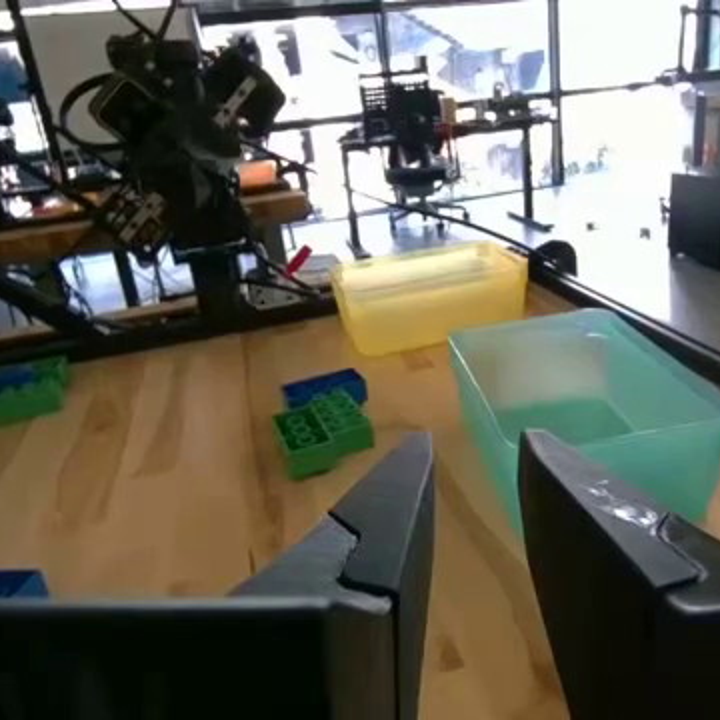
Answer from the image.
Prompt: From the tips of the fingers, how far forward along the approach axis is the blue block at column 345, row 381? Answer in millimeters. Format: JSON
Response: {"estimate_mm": 391}

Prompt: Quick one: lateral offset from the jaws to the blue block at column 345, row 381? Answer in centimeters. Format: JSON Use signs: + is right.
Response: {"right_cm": -7.9}

